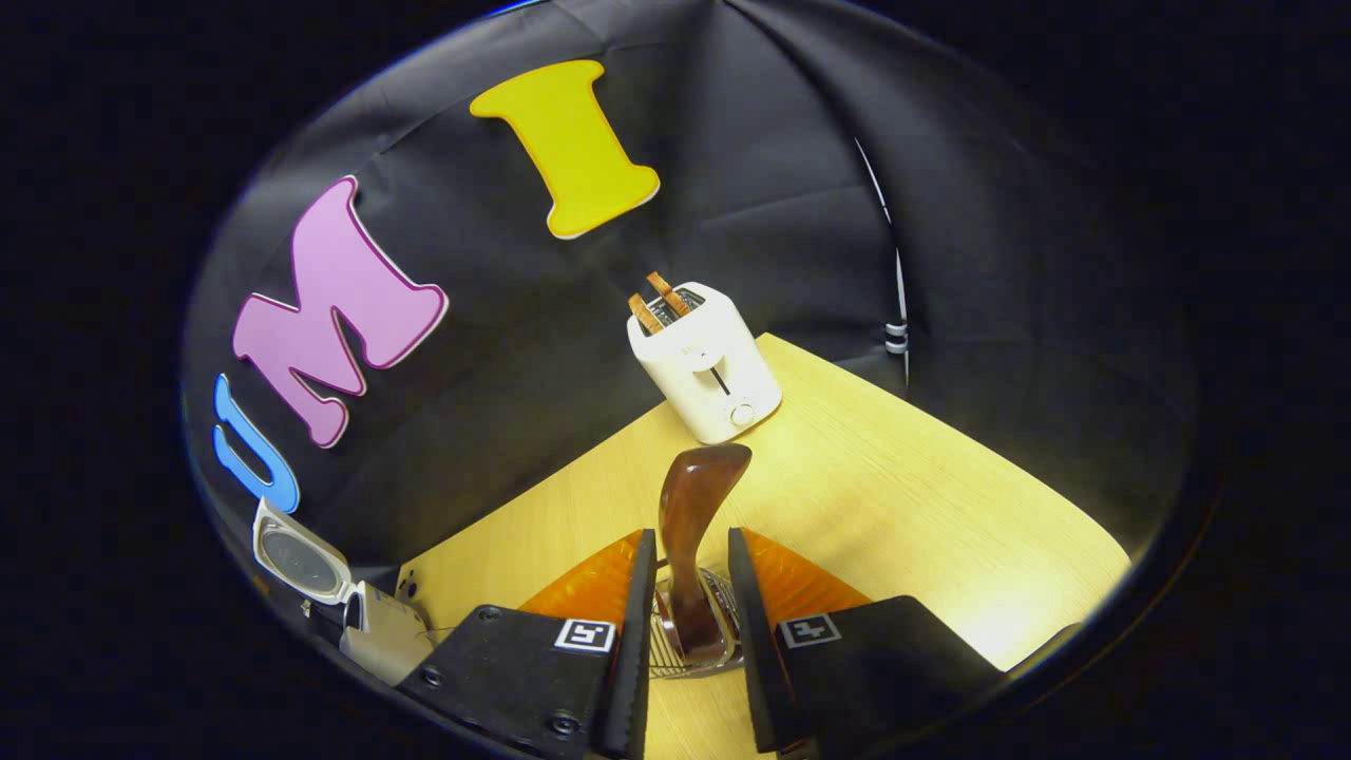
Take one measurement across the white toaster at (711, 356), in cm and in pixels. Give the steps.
Physical span ≈ 12.4 cm
Endpoints: (660, 390), (749, 333)
Span in the image = √((749 − 660)² + (390 − 333)²) = 106 px
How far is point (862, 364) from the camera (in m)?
0.610
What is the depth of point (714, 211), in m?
0.451
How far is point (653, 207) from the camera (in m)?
0.431
